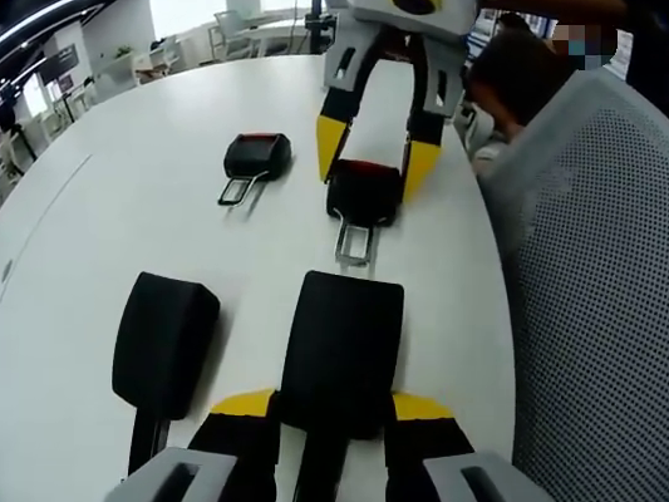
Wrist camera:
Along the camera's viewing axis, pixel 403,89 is 15 in out.
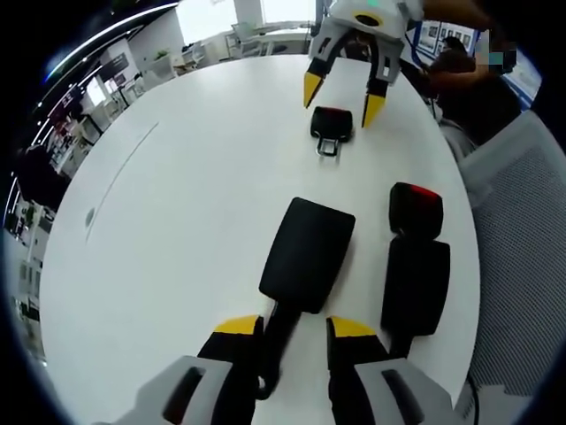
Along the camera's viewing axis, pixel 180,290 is 6 in out.
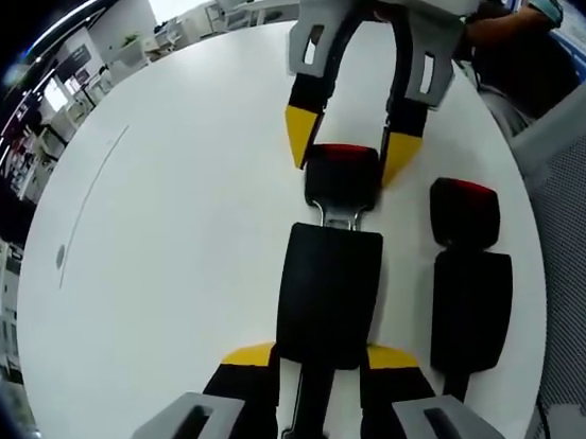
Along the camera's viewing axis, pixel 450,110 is 8 in out.
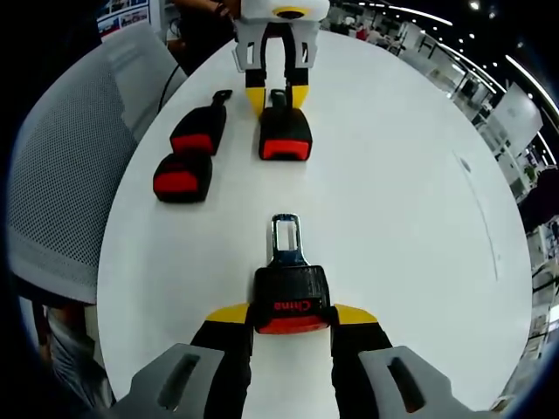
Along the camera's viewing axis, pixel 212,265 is 6 in out.
